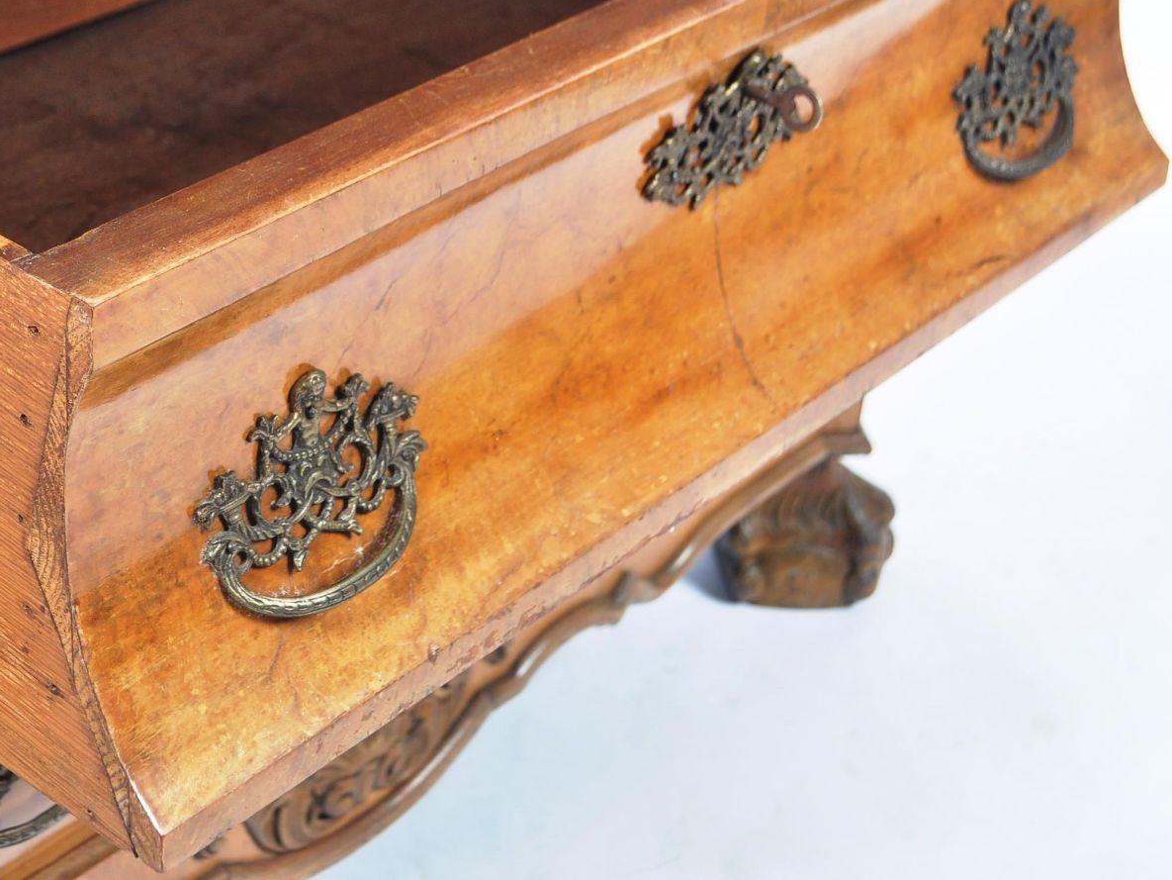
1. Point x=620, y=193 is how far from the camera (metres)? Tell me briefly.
About 1.49 m from the camera.
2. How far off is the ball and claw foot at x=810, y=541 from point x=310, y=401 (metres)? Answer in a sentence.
It comes to 0.94 m.
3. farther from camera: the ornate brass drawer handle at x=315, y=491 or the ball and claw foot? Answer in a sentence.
It's the ball and claw foot.
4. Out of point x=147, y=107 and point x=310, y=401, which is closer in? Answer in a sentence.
That's point x=310, y=401.
